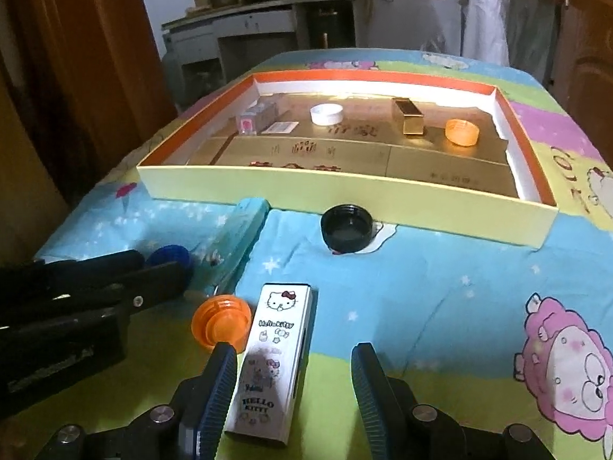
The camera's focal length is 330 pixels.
(1) Pushed sideways the short way to the frame's border, which border does the cartoon cloth at (462, 306) hit, left or right?
Solution: right
(2) If the image were mirrored left to right before planning, on which side, left or right, would the cartoon cloth at (462, 306) appear?
Solution: left
(3) If your eyes travel down the frame, which of the black cap at (348, 228) or the white Hello Kitty lighter is the final one they meet?
Solution: the white Hello Kitty lighter
